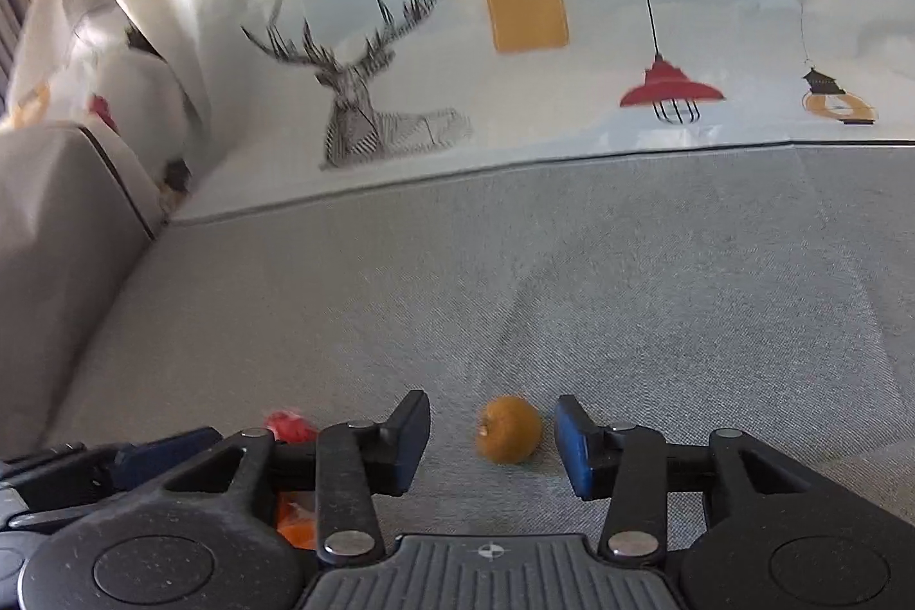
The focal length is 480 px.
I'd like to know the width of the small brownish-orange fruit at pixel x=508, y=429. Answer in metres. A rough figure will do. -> 0.03 m
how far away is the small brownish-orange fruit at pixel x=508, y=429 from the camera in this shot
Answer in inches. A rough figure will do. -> 7 in
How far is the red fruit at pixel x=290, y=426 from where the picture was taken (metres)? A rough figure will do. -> 0.19 m
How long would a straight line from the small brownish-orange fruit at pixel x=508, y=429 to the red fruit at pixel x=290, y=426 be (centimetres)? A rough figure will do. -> 9 cm
